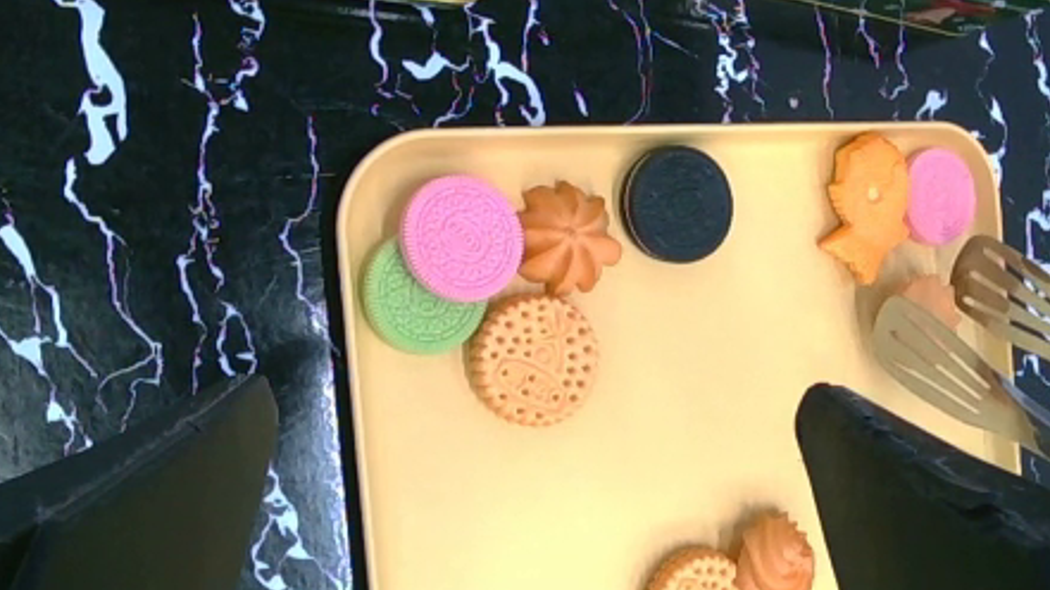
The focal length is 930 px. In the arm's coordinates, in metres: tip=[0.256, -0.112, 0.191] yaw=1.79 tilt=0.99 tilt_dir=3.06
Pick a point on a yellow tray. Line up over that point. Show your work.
Yellow tray: at (515, 541)
Where the gripper would land: (320, 365)
Gap right in the image ≈ 0.072 m
Gap up in the image ≈ -0.064 m
Image right, in the arm's axes = (cos(yaw), sin(yaw)) = (cos(1.79), sin(1.79)) = (-0.217, 0.976)
Image up, in the arm's axes = (-sin(yaw), cos(yaw)) = (-0.976, -0.217)
Move = gap right × image right + gap up × image up = 0.072 × (-0.217, 0.976) + (-0.064) × (-0.976, -0.217) = (0.047, 0.084) m
Target = tip + move = (0.256, -0.112) + (0.047, 0.084) = (0.303, -0.028) m
Length of the move = √(0.047² + 0.084²) = 0.096 m
Already lined up (within 0.02 m)? 0.096 ≥ 0.02, so no
